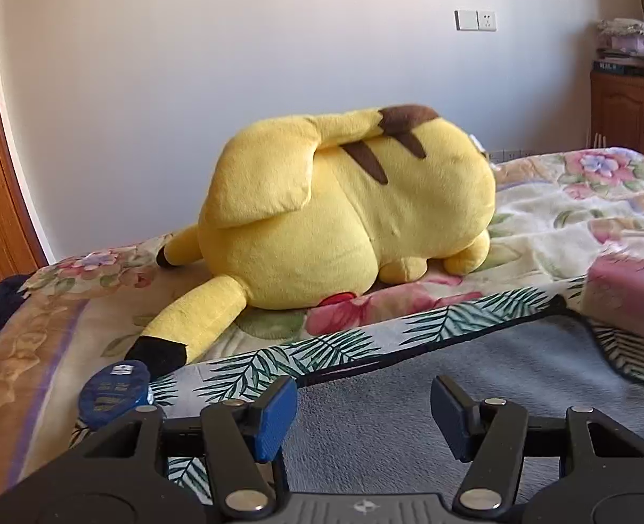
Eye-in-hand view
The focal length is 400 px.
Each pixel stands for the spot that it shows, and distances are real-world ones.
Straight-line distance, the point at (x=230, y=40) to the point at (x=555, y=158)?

109.6 cm

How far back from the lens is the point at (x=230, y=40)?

120.2 cm

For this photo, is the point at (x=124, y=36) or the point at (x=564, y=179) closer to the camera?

the point at (x=564, y=179)

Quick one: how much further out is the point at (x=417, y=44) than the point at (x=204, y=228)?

81.7 cm

